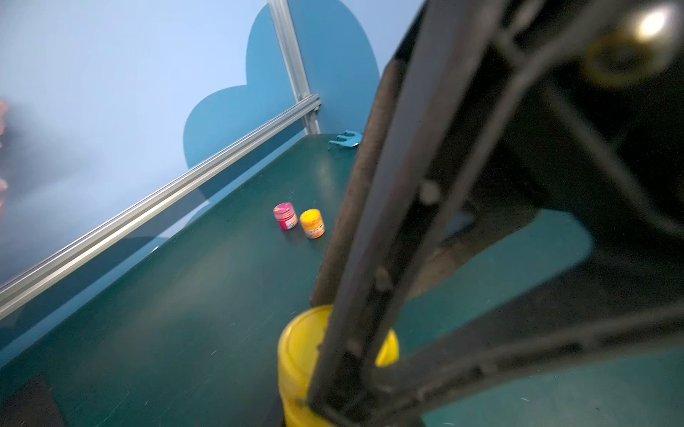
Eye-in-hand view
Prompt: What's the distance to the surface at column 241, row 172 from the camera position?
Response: About 23.1 inches

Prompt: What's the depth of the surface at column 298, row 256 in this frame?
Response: About 14.1 inches

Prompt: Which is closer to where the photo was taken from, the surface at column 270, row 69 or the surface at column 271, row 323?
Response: The surface at column 271, row 323

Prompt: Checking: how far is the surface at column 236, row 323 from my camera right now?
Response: About 11.6 inches

